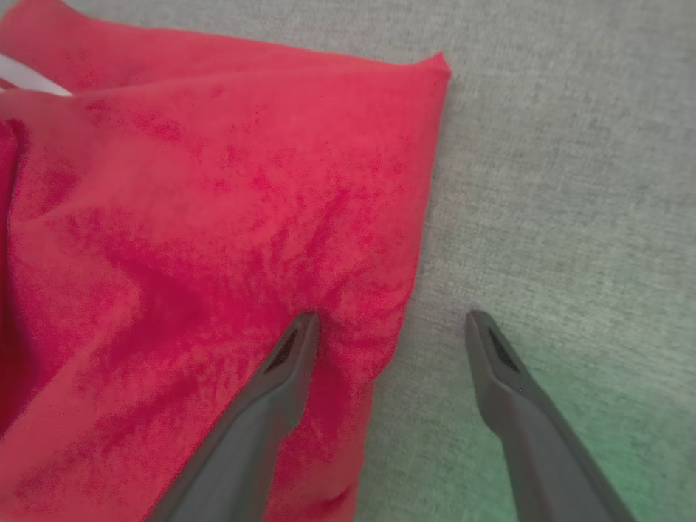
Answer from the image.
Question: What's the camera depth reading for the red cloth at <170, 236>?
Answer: The z-distance from the camera to the red cloth at <170, 236> is 11.9 cm.

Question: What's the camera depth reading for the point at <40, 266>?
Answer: The z-distance from the camera to the point at <40, 266> is 12.9 cm.

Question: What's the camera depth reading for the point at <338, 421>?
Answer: The z-distance from the camera to the point at <338, 421> is 10.4 cm.

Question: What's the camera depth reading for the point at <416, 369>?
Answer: The z-distance from the camera to the point at <416, 369> is 10.6 cm.

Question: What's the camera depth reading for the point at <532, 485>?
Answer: The z-distance from the camera to the point at <532, 485> is 6.0 cm.

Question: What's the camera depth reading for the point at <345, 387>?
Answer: The z-distance from the camera to the point at <345, 387> is 10.5 cm.

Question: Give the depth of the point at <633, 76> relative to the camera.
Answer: The point at <633, 76> has a depth from the camera of 10.1 cm.

